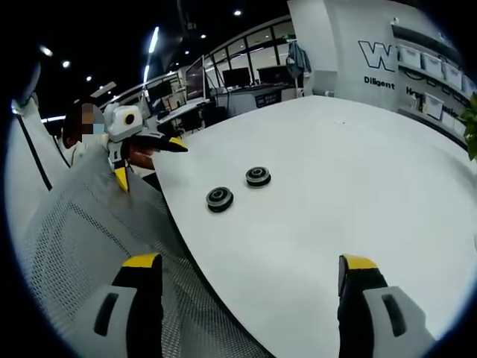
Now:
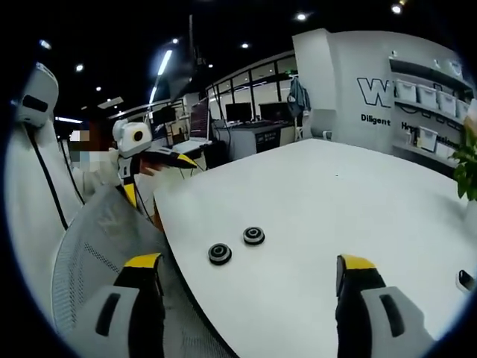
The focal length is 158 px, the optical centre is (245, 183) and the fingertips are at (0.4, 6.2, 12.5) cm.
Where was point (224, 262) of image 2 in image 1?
[224, 208]
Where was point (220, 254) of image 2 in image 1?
[219, 198]
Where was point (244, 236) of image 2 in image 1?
[246, 177]
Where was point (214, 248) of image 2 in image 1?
[213, 193]
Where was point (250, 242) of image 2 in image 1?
[254, 182]
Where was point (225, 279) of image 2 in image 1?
[225, 228]
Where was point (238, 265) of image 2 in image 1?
[240, 211]
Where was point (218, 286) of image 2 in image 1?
[217, 235]
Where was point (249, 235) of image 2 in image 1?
[252, 175]
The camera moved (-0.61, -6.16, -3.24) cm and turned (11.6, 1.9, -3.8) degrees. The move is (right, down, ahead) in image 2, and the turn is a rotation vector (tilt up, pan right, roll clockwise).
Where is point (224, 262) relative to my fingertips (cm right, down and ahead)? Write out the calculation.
Match in image 1: (224, 208)
Lens distortion: too large to triangulate
Depth by eye ≈ 26.5 cm
Right of the camera ≈ -4.0 cm
Down from the camera ≈ 14.7 cm
Offset = (right, down, depth) - fingertips = (-4.0, 14.7, 26.5) - (0.4, 6.2, 12.5) = (-4.4, 8.5, 14.0) cm
Would the fingertips close on that exact spot? no
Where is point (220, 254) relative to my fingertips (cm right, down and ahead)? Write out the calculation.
Match in image 1: (219, 198)
Lens distortion: too large to triangulate
Depth by eye ≈ 26.9 cm
Right of the camera ≈ -4.7 cm
Down from the camera ≈ 13.2 cm
Offset = (right, down, depth) - fingertips = (-4.7, 13.2, 26.9) - (0.4, 6.2, 12.5) = (-5.1, 7.0, 14.4) cm
Would the fingertips close on that exact spot? no
